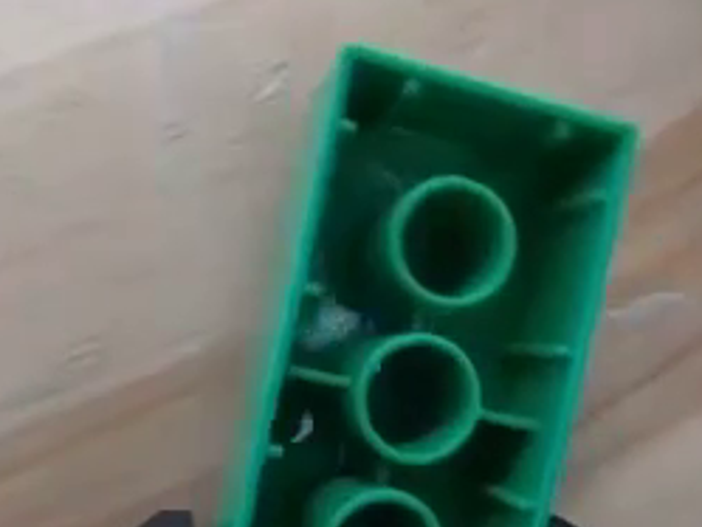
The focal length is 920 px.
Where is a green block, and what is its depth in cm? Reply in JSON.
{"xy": [455, 221], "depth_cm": 9.8}
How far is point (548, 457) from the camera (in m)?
0.093
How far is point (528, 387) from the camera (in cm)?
9.9
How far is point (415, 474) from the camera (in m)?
0.101
